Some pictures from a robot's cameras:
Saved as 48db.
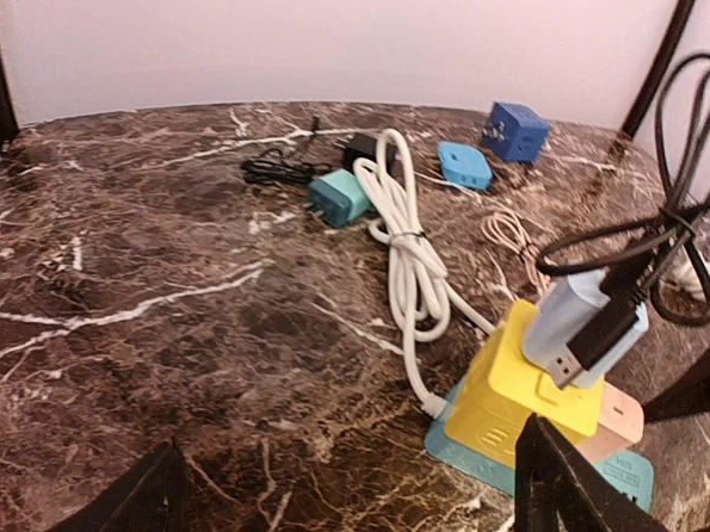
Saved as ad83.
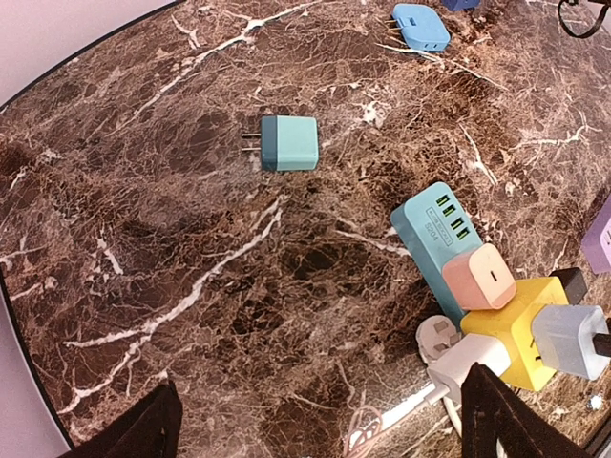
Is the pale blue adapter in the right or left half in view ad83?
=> right
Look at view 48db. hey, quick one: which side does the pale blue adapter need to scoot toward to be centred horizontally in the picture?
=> left
